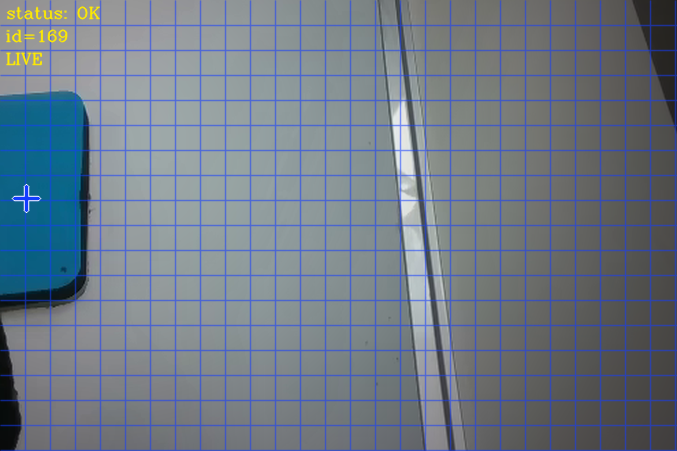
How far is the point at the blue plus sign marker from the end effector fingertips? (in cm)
about 35.8 cm

